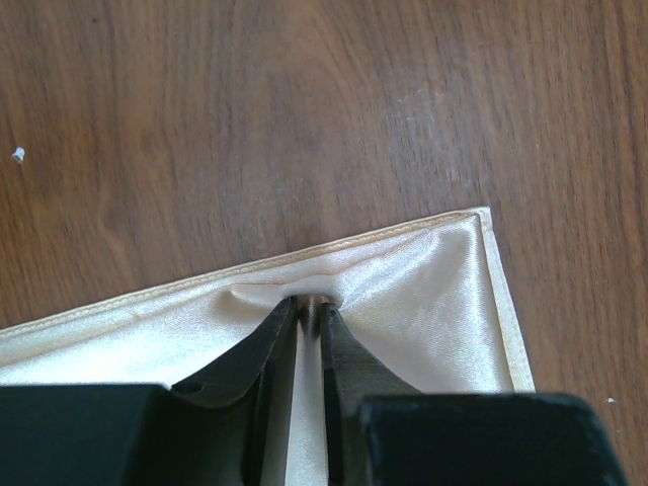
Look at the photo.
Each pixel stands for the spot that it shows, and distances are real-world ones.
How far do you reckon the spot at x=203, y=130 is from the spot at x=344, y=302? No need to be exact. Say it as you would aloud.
Nine centimetres.
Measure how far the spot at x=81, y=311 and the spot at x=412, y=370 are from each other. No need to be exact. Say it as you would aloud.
Thirteen centimetres.
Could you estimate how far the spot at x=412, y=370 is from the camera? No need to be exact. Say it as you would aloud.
Sixteen centimetres.
